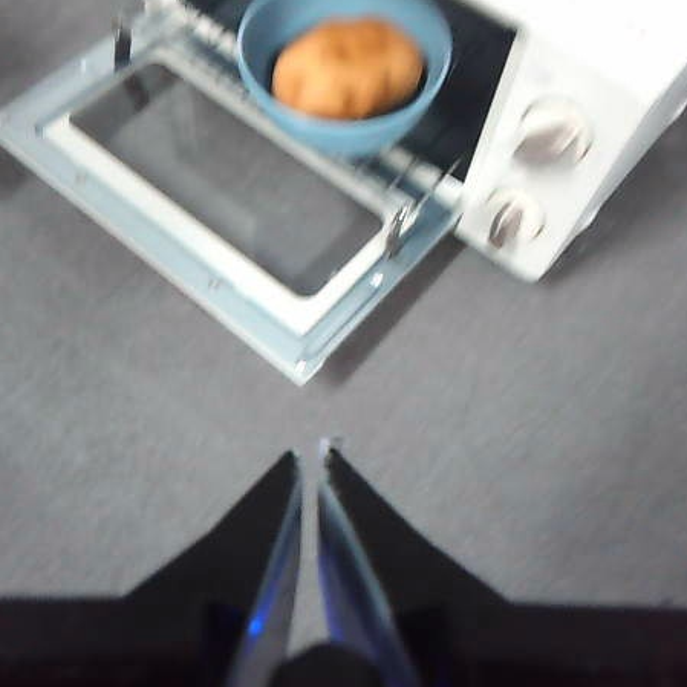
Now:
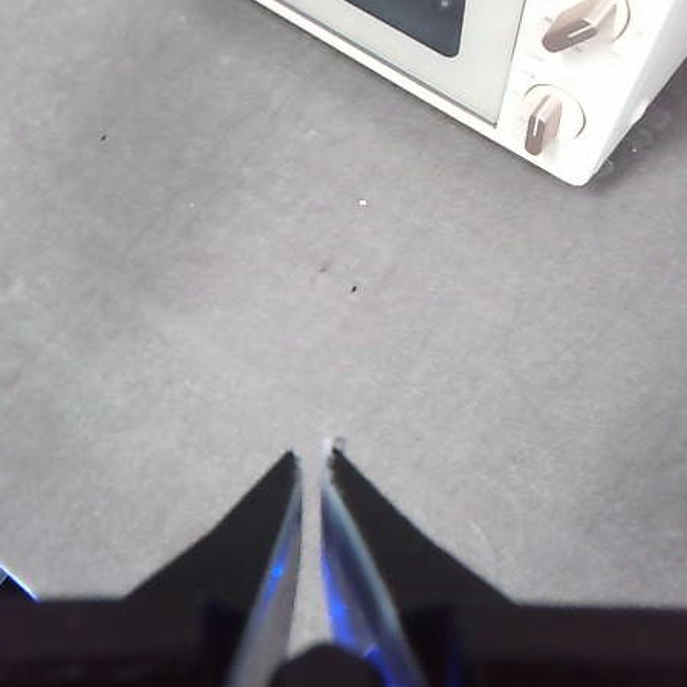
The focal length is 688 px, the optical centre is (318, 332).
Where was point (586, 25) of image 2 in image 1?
[552, 148]
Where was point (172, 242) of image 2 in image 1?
[144, 301]
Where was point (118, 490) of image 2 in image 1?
[73, 549]
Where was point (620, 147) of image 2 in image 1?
[570, 248]
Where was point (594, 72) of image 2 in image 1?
[556, 183]
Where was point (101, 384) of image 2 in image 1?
[63, 439]
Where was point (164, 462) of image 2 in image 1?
[123, 522]
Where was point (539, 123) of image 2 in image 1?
[502, 222]
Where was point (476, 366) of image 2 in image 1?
[434, 440]
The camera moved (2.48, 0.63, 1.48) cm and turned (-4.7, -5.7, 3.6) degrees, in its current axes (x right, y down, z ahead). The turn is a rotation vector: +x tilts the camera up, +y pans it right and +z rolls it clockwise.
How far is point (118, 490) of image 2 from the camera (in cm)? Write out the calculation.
In image 1: (73, 549)
Lens distortion: small
Without the rotation = (73, 549) rotated by (4.7, 5.7, -3.6) degrees = (164, 495)
Shift in x = 164 - 118 = 46 px
Pixels from centre = 164 - 318 = -154 px
Depth = (focal length * move right - pixels from centre * move ahead) / shift = (688 * 2.48 - (-154) * 1.48) / 46 = (1706.24 - (-227.92)) / 46 = 1934.16 / 46 = 42.0 cm
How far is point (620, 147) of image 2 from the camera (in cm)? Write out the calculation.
In image 1: (570, 248)
Lens distortion: small
Without the rotation = (570, 248) rotated by (4.7, 5.7, -3.6) degrees = (647, 166)
Shift in x = 647 - 620 = 27 px
Pixels from centre = 647 - 318 = 329 px
Depth = (focal length * move right - pixels from centre * move ahead) / shift = (688 * 2.48 - 329 * 1.48) / 27 = (1706.24 - 486.92) / 27 = 1219.32 / 27 = 45.2 cm
